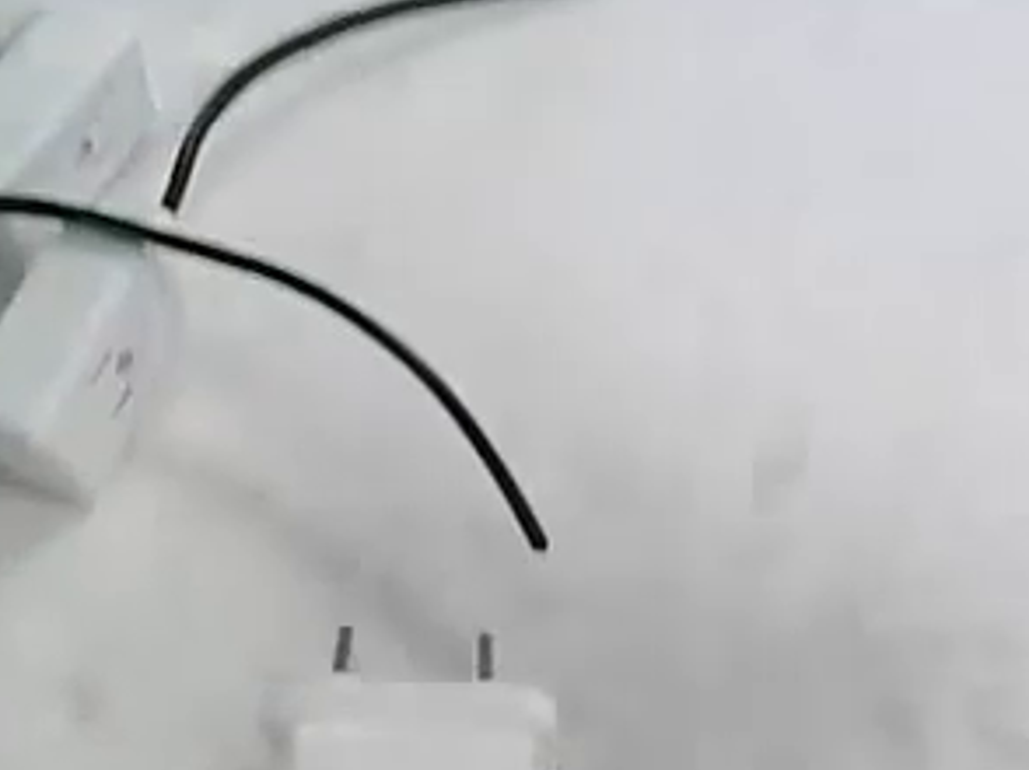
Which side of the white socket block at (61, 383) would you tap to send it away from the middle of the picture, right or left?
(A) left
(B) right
B
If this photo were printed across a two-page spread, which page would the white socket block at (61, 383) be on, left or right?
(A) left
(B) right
A
